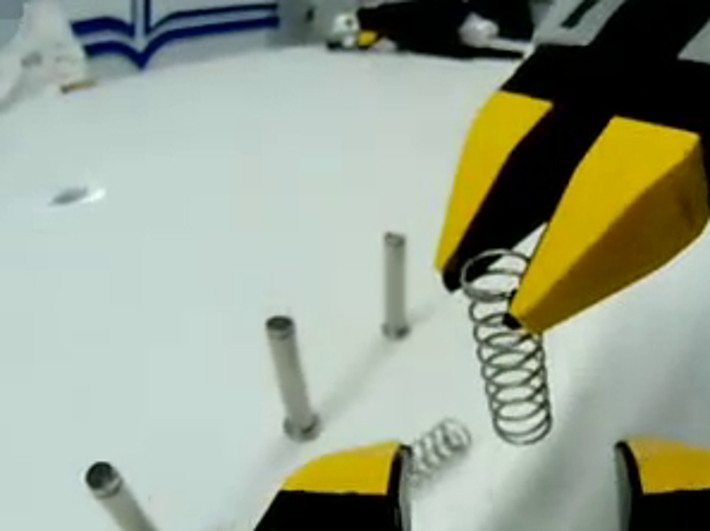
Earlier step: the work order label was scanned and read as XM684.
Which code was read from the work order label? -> XM684
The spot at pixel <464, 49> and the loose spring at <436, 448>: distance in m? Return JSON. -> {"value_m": 1.192}
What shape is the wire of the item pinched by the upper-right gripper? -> A coil (helix)
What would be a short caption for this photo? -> Robot gripper holding a spring near metal pegs
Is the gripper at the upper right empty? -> No, it's holding something
